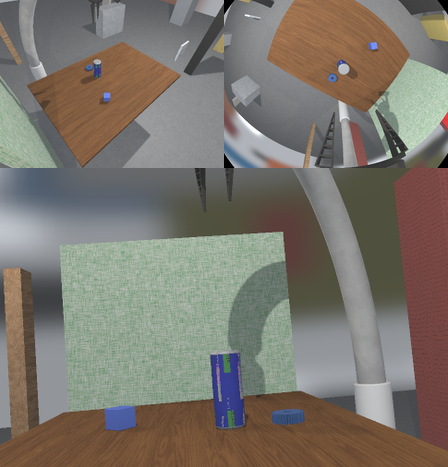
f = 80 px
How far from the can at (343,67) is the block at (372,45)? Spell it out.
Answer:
Twenty-three centimetres
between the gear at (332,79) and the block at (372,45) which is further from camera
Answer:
The gear
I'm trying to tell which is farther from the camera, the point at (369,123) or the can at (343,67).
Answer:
The point at (369,123)
